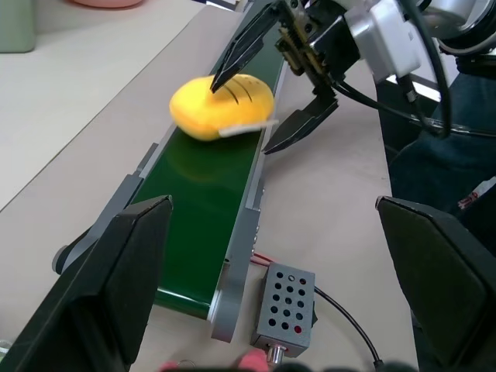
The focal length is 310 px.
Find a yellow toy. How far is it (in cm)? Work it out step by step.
Position in the image: (240, 108)
Opposite edges: (172, 116), (271, 94)
Apparent size = √((271 − 172)² + (116 − 94)²) = 101 px
Physical size ≈ 9.1 cm
Depth = focal length × physical size / apparent size = 310 × 9.1 / 101 = 27.9 cm
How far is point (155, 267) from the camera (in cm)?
8.4
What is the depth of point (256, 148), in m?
0.29
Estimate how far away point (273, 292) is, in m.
0.23
